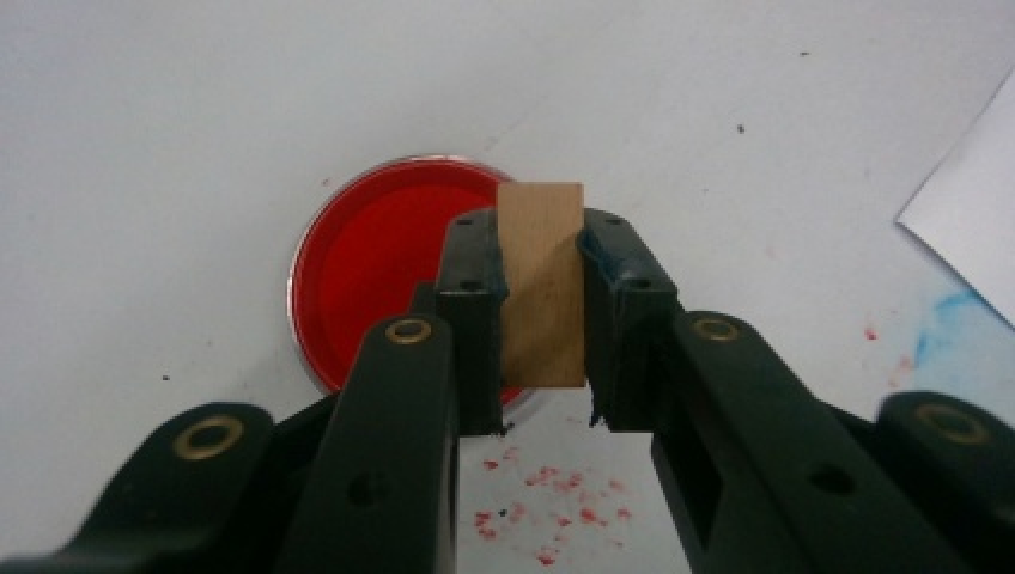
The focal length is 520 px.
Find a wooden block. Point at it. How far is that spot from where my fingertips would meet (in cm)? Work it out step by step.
Where the fingertips would meet: at (530, 264), depth ≈ 10.8 cm
Wooden block: at (539, 209), depth ≈ 10.1 cm
Ahead = object depth - fingertip depth = 10.1 - 10.8 = -0.7 cm
Right of the fingertips ≈ 0.1 cm
Down from the fingertips ≈ -1.0 cm
Straight-line distance = √(ahead² + right² + down²) = √((-0.7)² + 0.1² + (-1.0)²) = 1.2 cm
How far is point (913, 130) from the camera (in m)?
0.167
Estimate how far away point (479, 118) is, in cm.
16.8
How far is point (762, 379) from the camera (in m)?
0.067
